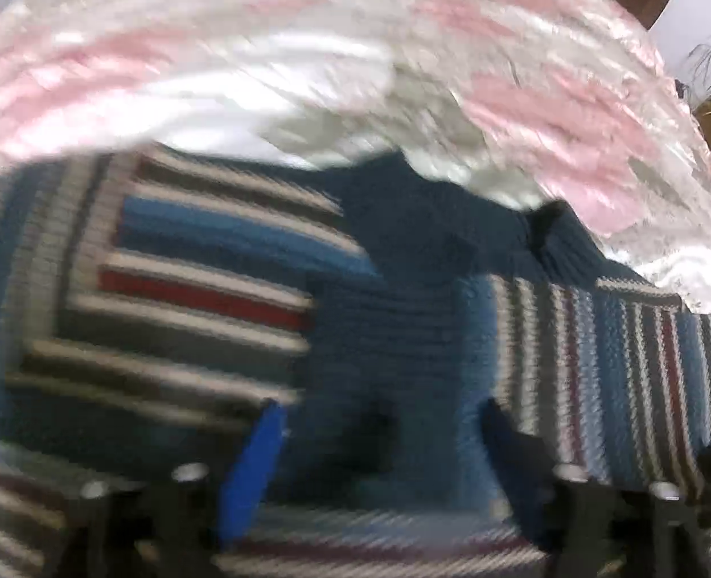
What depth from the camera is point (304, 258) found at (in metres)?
0.160

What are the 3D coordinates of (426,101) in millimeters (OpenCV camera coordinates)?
(52, -147, 240)

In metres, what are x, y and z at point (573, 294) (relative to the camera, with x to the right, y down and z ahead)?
(0.136, 0.001, 0.189)

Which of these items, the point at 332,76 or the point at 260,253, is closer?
the point at 260,253

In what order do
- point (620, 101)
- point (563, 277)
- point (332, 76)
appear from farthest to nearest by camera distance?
point (620, 101) > point (332, 76) > point (563, 277)

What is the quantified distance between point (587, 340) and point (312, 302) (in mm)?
165

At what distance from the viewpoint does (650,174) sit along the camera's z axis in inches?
12.06

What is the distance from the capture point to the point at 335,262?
0.163 meters

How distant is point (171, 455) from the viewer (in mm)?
109

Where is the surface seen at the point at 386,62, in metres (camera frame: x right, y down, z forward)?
(0.022, -0.191, 0.249)

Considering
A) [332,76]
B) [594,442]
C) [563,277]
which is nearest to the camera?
[594,442]

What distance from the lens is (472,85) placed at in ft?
0.898

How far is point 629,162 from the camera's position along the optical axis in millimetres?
304

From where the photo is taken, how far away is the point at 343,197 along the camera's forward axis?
0.181 metres

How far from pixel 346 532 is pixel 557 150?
1.091ft

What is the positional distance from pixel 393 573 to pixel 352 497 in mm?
40

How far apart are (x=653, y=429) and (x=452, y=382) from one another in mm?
167

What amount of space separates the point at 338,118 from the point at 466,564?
0.260 meters

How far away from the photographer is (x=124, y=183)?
0.147m

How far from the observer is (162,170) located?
157 mm

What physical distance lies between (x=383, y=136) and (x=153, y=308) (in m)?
0.168

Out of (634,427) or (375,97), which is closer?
(634,427)

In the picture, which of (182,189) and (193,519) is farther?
(182,189)
